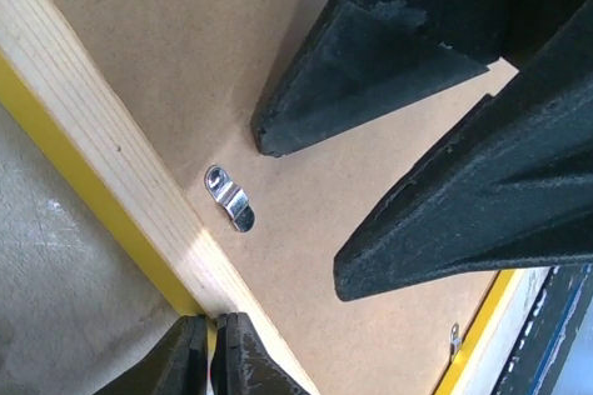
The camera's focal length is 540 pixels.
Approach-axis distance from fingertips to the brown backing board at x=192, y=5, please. 5.3 cm
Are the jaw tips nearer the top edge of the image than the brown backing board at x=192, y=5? no
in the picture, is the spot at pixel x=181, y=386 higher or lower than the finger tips lower
